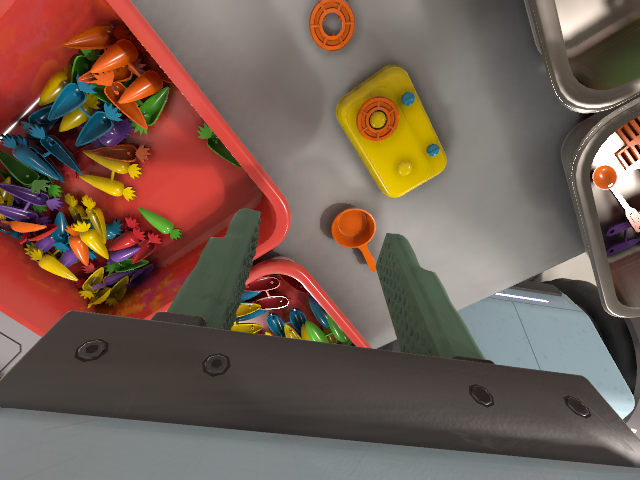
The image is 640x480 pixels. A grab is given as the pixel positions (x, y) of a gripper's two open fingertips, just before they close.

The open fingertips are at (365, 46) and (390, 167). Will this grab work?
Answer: No

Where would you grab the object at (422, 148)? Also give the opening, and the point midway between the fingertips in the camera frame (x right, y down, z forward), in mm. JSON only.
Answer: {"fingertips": [[350, 164], [437, 106]], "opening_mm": 79, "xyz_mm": [57, -82, 254]}

